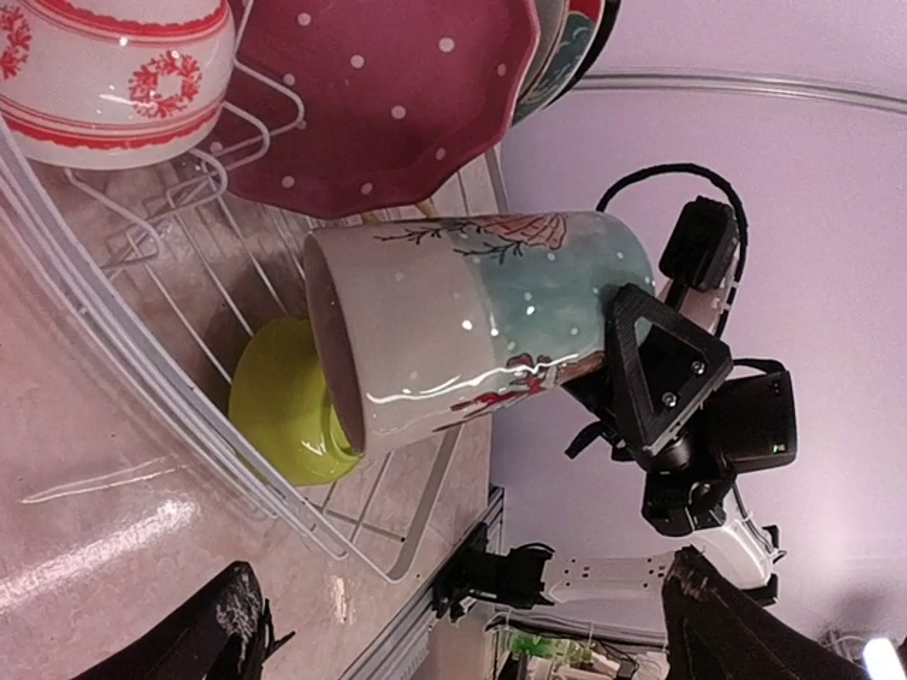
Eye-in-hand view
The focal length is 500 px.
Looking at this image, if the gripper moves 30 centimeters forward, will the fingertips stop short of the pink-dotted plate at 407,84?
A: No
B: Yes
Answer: A
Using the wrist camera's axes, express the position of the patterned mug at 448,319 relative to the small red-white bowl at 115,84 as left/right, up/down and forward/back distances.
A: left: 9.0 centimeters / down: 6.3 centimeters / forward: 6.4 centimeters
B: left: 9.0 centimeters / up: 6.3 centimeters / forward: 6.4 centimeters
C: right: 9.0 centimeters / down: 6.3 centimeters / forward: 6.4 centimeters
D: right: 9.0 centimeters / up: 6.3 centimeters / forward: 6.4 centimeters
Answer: C
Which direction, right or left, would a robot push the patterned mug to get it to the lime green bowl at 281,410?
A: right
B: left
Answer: B
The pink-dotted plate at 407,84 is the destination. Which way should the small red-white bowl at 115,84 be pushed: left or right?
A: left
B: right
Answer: B
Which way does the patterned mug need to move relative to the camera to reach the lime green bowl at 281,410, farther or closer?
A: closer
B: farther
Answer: B
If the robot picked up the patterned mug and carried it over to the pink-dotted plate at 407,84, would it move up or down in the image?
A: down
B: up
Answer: B
